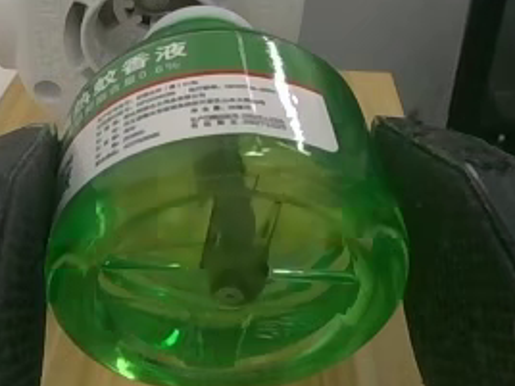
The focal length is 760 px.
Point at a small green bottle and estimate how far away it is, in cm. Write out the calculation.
Location: (227, 256)
Opposite edges: (59, 181), (402, 228)
Span in pixels = √((402 − 59)² + (228 − 181)²) = 346 px
Actual span ≈ 3.8 cm
Distance from the camera = focal length × actual span / span in pixels = 760 × 3.8 / 346 = 8.3 cm
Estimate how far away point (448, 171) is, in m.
0.076
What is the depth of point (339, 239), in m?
0.082
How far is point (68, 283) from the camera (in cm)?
8.5
